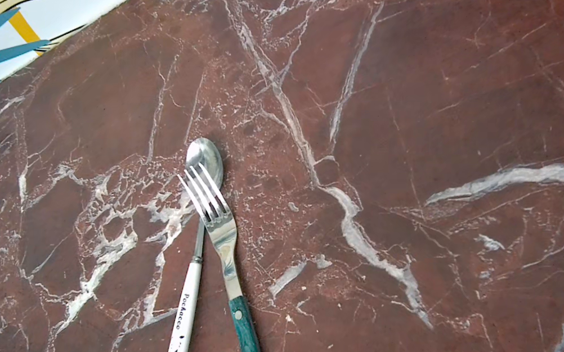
Query: Is distance camera to point (330, 326) smaller than 9.7 cm? Answer yes or no.
Result: No
Query: Compare the depth of point (36, 158) and point (319, 262). Which is farther?
Result: point (36, 158)
Query: So how far away from us is point (490, 176) in this picture (centimetres)? Leave out the unit.
Result: 23.3
Query: i need the depth for point (147, 337)
Report lengths in centimetres. Leave out the unit.
Result: 29.8
Query: How far is point (319, 262) from point (490, 176) (centimetres)? Leave out the unit.
Result: 12.2
Query: does point (370, 144) exceed 20 cm in distance from the camera
Answer yes or no.
Result: Yes
Query: Length of the straight line joining point (259, 287) and point (36, 158) (centimetres)? Leave out the unit.
Result: 31.6
Query: Would point (259, 287) be more than 20 cm from the camera in this shot? Answer yes or no.
Result: Yes
